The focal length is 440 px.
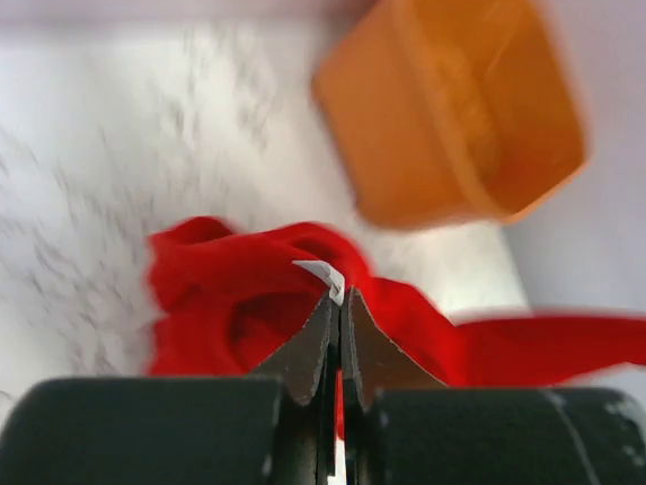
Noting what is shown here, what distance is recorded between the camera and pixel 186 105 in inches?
18.06

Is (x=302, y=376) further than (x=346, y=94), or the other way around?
(x=346, y=94)

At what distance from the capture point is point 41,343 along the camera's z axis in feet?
1.14

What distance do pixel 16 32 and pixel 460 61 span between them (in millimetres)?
601

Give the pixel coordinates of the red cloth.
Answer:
(248, 294)

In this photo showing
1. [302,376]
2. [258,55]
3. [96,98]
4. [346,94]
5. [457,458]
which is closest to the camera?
[457,458]

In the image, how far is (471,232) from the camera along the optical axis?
2.304ft

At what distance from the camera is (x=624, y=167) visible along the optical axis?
0.62 meters

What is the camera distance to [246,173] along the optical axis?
483mm

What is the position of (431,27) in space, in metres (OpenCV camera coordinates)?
(0.154, -0.305, 0.615)

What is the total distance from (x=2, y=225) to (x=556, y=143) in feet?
2.27

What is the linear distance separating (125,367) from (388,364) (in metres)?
0.35

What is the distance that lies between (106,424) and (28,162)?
1.347ft

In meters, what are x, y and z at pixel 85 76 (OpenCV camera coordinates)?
(-0.215, -0.151, 0.406)

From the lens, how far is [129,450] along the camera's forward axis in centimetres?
3.1

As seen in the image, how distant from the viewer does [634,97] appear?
58.0 cm

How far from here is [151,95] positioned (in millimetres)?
439

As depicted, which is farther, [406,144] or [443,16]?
[443,16]
